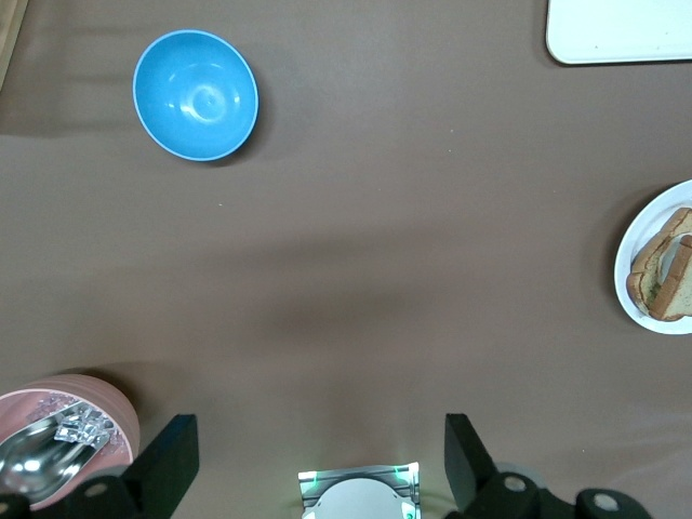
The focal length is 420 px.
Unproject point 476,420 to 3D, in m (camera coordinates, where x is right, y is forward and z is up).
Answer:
(0.200, 0.657, -0.246)

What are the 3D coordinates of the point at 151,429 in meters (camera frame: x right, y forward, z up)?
(-0.300, 0.632, -0.252)

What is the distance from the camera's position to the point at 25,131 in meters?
0.507

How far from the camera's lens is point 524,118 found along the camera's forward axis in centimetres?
53.3

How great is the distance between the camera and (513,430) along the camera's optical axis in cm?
66.6

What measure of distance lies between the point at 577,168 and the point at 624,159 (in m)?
0.064

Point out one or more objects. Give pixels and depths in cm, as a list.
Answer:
- pink bowl (124, 415): 56.2 cm
- plate (626, 263): 57.4 cm
- bread (673, 274): 53.0 cm

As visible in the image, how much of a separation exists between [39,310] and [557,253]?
723mm

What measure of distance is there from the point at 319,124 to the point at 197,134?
0.149m

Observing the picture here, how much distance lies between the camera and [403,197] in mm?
553

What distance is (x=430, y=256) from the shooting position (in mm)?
578

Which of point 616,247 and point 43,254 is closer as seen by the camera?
point 43,254

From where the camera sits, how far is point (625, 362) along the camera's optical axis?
2.106 ft

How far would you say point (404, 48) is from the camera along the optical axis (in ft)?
1.649

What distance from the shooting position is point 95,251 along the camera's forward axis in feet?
1.810

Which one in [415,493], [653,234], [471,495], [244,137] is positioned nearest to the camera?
[471,495]

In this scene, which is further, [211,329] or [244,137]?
[211,329]

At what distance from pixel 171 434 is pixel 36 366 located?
2.004 feet
